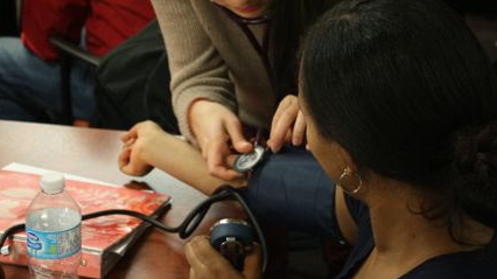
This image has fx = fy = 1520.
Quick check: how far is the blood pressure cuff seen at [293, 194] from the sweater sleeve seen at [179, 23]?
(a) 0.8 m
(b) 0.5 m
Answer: (b)
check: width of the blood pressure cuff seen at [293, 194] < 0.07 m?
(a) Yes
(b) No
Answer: (b)
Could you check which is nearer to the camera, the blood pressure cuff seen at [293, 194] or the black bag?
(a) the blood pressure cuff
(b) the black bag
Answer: (a)
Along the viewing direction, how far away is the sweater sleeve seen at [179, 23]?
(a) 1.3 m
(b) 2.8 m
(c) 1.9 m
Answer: (b)
